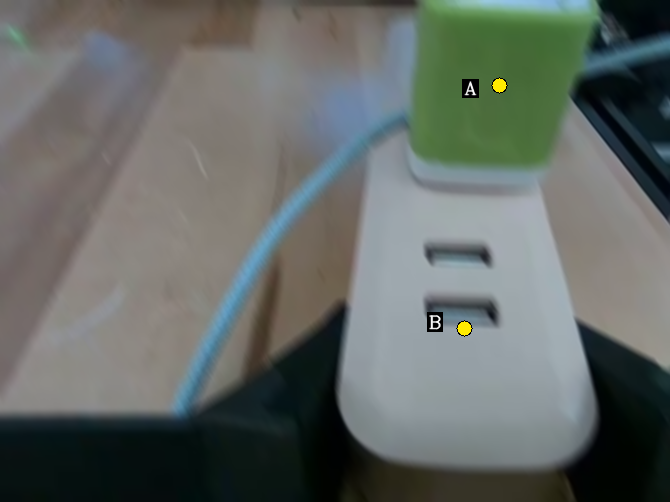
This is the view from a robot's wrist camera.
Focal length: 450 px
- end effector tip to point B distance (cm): 3.0
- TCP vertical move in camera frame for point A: up
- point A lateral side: right
